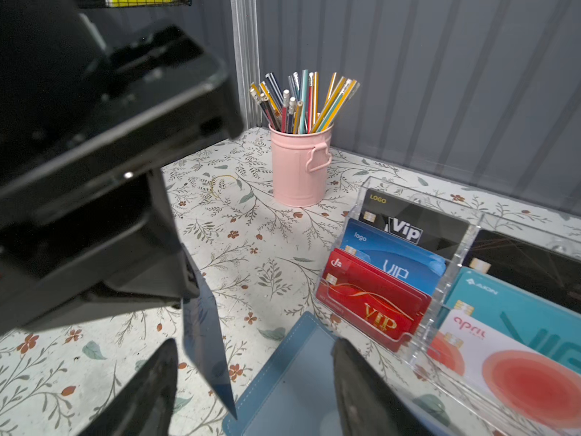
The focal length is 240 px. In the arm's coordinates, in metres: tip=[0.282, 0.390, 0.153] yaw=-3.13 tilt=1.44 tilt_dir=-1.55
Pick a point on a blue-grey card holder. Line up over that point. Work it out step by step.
Blue-grey card holder: at (283, 378)
Where the gripper would land: (254, 352)
Offset right in the picture: about 0.015 m
Offset up in the picture: about 0.037 m (measured in the arm's xy plane; from this camera angle, the point appears below the landing spot)
Picture right, in the arm's axes = (cos(yaw), sin(yaw)) = (cos(-3.13), sin(-3.13)) = (-1.000, -0.012)
Picture up, in the arm's axes = (-sin(yaw), cos(yaw)) = (0.012, -1.000)
Move = offset right * picture right + offset up * picture up = 0.015 * (-1.000, -0.012) + 0.037 * (0.012, -1.000) = (-0.015, -0.037) m
Goal = tip + move = (0.282, 0.390) + (-0.015, -0.037) = (0.267, 0.353) m
Length of the move = sqrt((-0.015)^2 + (-0.037)^2) = 0.040 m
Lined up before moving (within 0.02 m)? 0.040 >= 0.02, so no
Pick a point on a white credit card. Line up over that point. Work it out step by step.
White credit card: at (525, 374)
Where the gripper would land: (254, 352)
Offset right in the picture: about 0.185 m
Offset up in the picture: about 0.031 m (measured in the arm's xy plane; from this camera angle, the point appears below the landing spot)
Picture right, in the arm's axes = (cos(yaw), sin(yaw)) = (cos(-3.13), sin(-3.13)) = (-1.000, -0.012)
Picture up, in the arm's axes = (-sin(yaw), cos(yaw)) = (0.012, -1.000)
Move = offset right * picture right + offset up * picture up = 0.185 * (-1.000, -0.012) + 0.031 * (0.012, -1.000) = (-0.185, -0.033) m
Goal = tip + move = (0.282, 0.390) + (-0.185, -0.033) = (0.097, 0.357) m
Length of the move = sqrt((-0.185)^2 + (-0.033)^2) = 0.188 m
Lined up before moving (within 0.02 m)? 0.188 >= 0.02, so no
